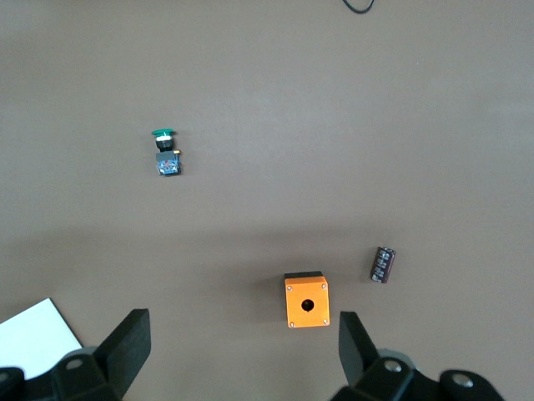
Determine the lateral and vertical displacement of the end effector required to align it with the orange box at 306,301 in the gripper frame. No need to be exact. 8 cm right; 16 cm down
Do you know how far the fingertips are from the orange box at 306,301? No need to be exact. 42 cm
